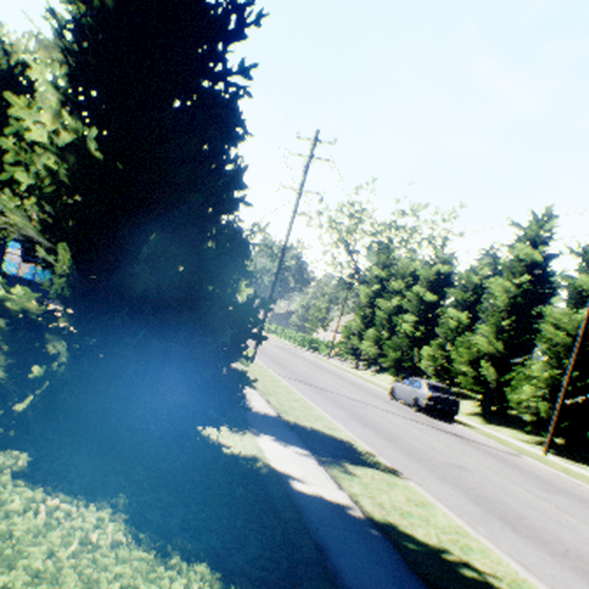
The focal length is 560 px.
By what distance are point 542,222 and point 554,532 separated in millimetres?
25668

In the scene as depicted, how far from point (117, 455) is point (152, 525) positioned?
1.89m

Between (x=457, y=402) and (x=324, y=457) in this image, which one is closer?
(x=324, y=457)

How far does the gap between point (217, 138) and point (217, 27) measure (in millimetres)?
1660

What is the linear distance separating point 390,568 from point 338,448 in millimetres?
6184

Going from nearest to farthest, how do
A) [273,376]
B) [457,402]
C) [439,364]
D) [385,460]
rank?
[385,460] < [273,376] < [457,402] < [439,364]

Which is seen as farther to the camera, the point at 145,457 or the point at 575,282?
the point at 575,282

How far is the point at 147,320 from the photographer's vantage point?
814 cm

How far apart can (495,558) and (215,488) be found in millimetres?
4073

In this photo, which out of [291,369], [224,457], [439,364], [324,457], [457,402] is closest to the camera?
[224,457]

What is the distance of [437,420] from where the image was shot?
2766 cm

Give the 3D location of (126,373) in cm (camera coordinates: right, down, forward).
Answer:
(-216, 102, 687)

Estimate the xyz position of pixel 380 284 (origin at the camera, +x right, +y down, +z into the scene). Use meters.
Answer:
(7.93, -0.80, 55.76)

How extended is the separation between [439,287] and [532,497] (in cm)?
3157

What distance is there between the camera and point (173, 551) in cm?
521

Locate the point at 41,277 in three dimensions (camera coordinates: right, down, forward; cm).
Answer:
(-1939, -127, 4067)

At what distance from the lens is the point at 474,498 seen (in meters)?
12.1

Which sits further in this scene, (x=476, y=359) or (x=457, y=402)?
(x=476, y=359)

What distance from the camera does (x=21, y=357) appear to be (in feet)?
23.5

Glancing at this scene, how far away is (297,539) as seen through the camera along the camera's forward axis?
647 centimetres

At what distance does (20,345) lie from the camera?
282 inches

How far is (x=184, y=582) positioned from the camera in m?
4.70

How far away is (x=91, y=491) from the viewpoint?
19.7ft
